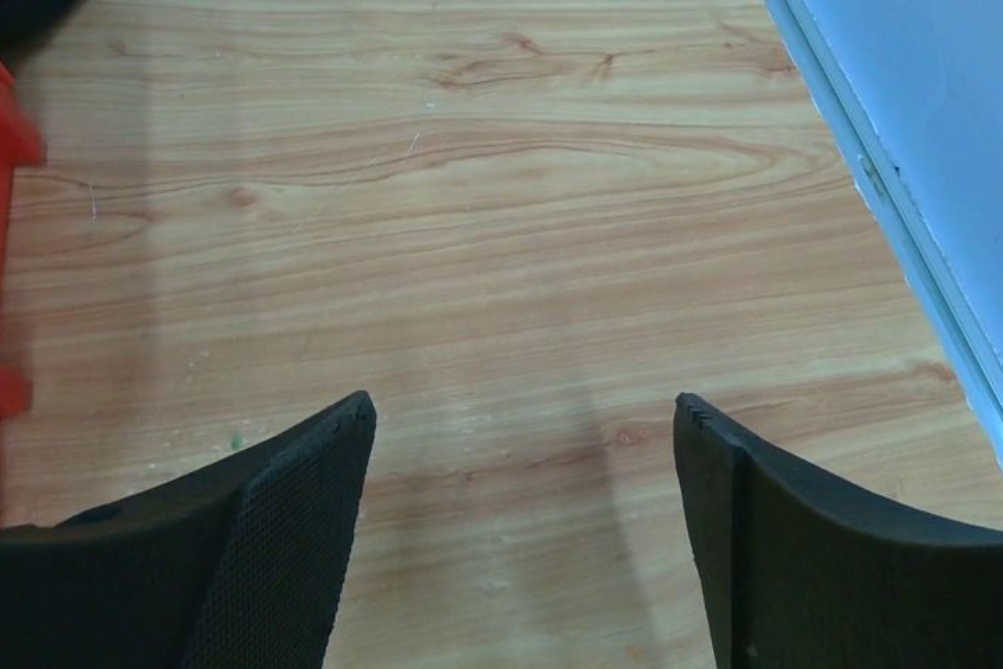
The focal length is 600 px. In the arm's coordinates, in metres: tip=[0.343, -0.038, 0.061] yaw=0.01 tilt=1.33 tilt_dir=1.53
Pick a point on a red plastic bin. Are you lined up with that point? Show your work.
Red plastic bin: pixel (2, 142)
Spot straight below the gripper: (500, 459)
Gap right in the picture ≈ -0.166 m
Gap up in the picture ≈ 0.090 m
Picture right, in the arm's axes = (cos(yaw), sin(yaw)) = (cos(0.01), sin(0.01)) = (1.000, 0.010)
Picture up, in the arm's axes = (-sin(yaw), cos(yaw)) = (-0.010, 1.000)
Move = gap right × picture right + gap up × picture up = -0.166 × (1.000, 0.010) + 0.090 × (-0.010, 1.000) = (-0.167, 0.088) m
Goal = tip + move = (0.343, -0.038) + (-0.167, 0.088) = (0.176, 0.050) m
Distance to move = √((-0.167)² + 0.088²) = 0.189 m
Lined up (within 0.02 m)? 0.189 ≥ 0.02, so no
